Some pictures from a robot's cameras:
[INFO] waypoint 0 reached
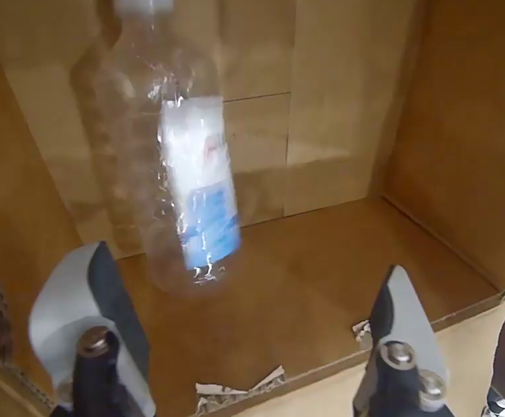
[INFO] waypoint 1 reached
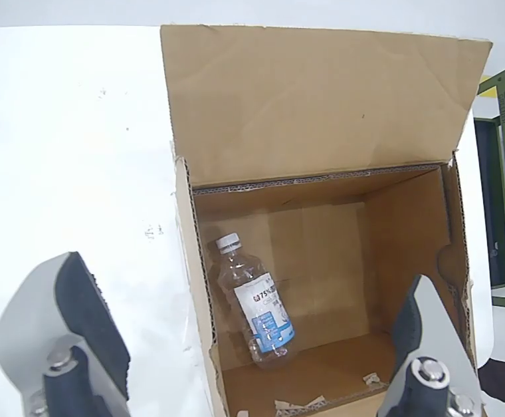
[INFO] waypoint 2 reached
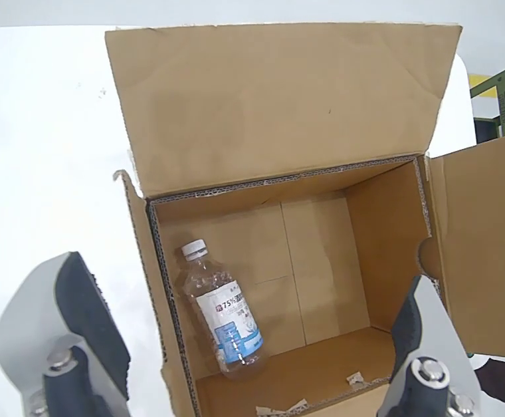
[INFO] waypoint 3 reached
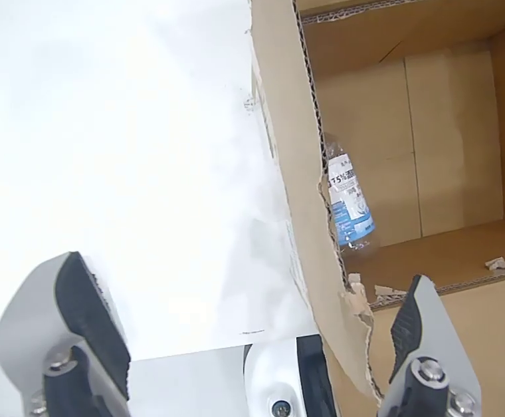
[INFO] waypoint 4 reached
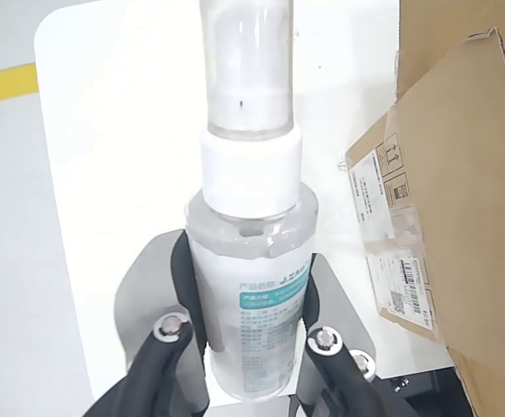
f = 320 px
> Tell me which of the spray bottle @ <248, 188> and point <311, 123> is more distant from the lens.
That's point <311, 123>.
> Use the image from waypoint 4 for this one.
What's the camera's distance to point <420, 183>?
0.284 metres, roughly.
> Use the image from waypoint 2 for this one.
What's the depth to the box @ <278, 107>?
It's about 0.284 metres away.
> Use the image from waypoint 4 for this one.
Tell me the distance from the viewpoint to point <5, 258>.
About 1.059 metres from the camera.
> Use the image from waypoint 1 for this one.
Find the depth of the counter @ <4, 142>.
The counter @ <4, 142> sits about 0.401 metres away.
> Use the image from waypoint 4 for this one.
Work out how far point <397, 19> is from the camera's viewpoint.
It's about 0.487 metres away.
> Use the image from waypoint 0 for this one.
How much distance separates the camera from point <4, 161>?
I'd estimate 0.162 metres.
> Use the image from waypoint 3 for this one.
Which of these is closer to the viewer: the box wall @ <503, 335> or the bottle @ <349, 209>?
Looks like the box wall.
